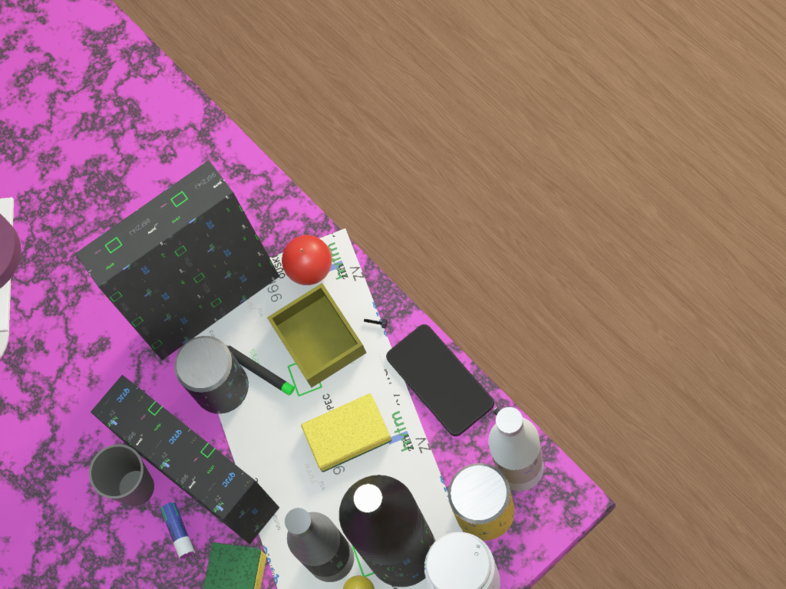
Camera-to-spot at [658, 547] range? 288 centimeters
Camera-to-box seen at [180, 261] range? 197 centimeters
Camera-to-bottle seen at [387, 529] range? 178 centimeters
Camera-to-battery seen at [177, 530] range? 206 centimeters
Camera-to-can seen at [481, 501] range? 193 centimeters
